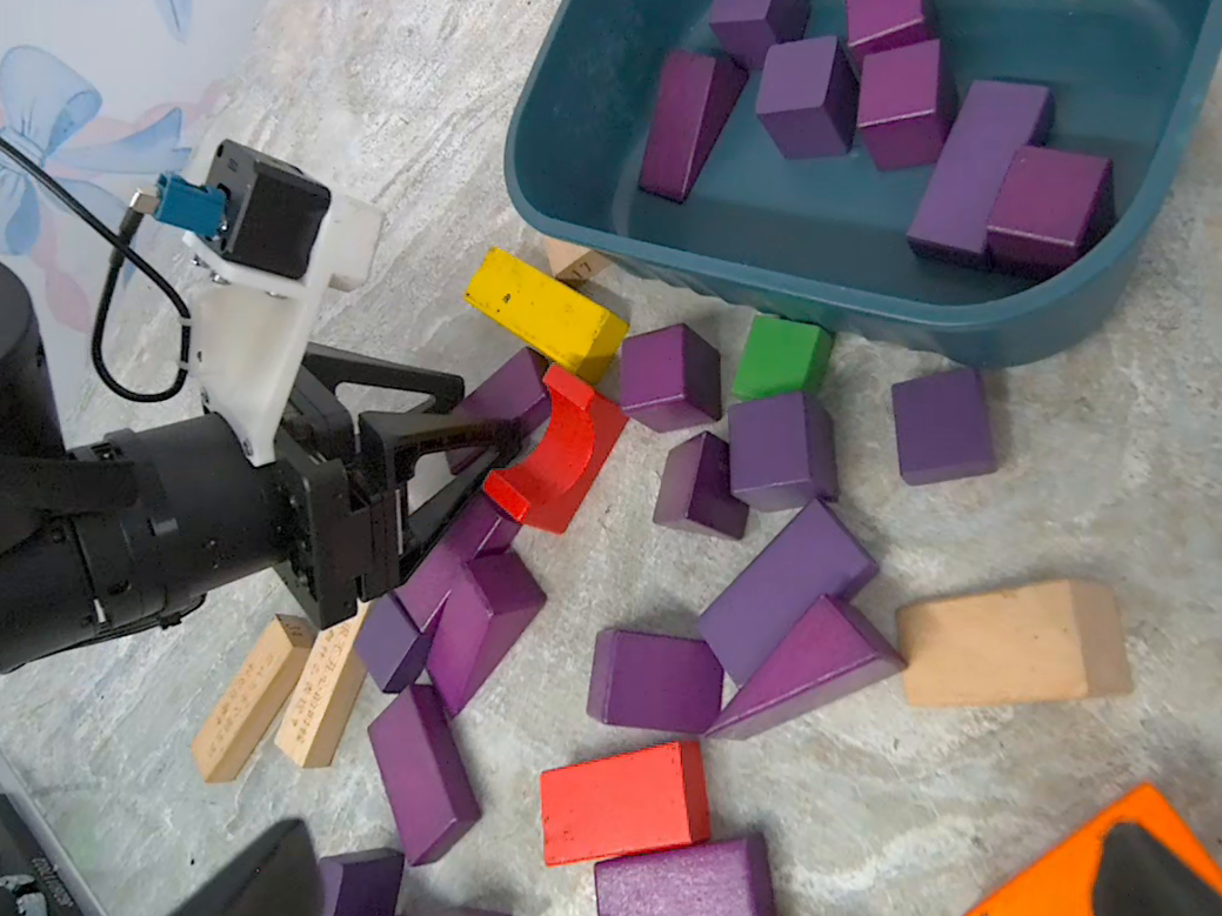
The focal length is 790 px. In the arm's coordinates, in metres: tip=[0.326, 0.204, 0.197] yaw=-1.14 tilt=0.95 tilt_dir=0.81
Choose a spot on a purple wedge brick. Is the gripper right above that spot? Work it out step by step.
Purple wedge brick: at (700, 82)
Spot straight below the gripper: (991, 807)
Gap right in the picture ≈ -0.089 m
Gap up in the picture ≈ 0.271 m
Picture right, in the arm's axes = (cos(yaw), sin(yaw)) = (cos(-1.14), sin(-1.14)) = (0.418, -0.909)
Picture up, in the arm's axes = (-sin(yaw), cos(yaw)) = (0.909, 0.418)
Move = gap right × picture right + gap up × picture up = -0.089 × (0.418, -0.909) + 0.271 × (0.909, 0.418) = (0.209, 0.194) m
Goal = tip + move = (0.326, 0.204) + (0.209, 0.194) = (0.535, 0.398) m
Length of the move = √(0.209² + 0.194²) = 0.285 m
Lined up (within 0.02 m)? 0.285 ≥ 0.02, so no
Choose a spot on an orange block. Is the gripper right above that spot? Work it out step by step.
Orange block: at (622, 803)
Spot straight below the gripper: (991, 807)
Gap right in the picture ≈ -0.125 m
Gap up in the picture ≈ -0.002 m
Picture right, in the arm's axes = (cos(yaw), sin(yaw)) = (cos(-1.14), sin(-1.14)) = (0.418, -0.909)
Picture up, in the arm's axes = (-sin(yaw), cos(yaw)) = (0.909, 0.418)
Move = gap right × picture right + gap up × picture up = -0.125 × (0.418, -0.909) + (-0.002) × (0.909, 0.418) = (-0.054, 0.113) m
Goal = tip + move = (0.326, 0.204) + (-0.054, 0.113) = (0.272, 0.317) m
Length of the move = √((-0.054)² + 0.113²) = 0.125 m
Lined up (within 0.02 m)? 0.125 ≥ 0.02, so no
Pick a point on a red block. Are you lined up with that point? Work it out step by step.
Red block: at (535, 489)
Spot straight below the gripper: (991, 807)
Gap right in the picture ≈ -0.170 m
Gap up in the picture ≈ 0.109 m
Picture right, in the arm's axes = (cos(yaw), sin(yaw)) = (cos(-1.14), sin(-1.14)) = (0.418, -0.909)
Picture up, in the arm's axes = (-sin(yaw), cos(yaw)) = (0.909, 0.418)
Move = gap right × picture right + gap up × picture up = -0.170 × (0.418, -0.909) + 0.109 × (0.909, 0.418) = (0.028, 0.200) m
Goal = tip + move = (0.326, 0.204) + (0.028, 0.200) = (0.354, 0.404) m
Length of the move = √(0.028² + 0.200²) = 0.202 m
Lined up (within 0.02 m)? 0.202 ≥ 0.02, so no
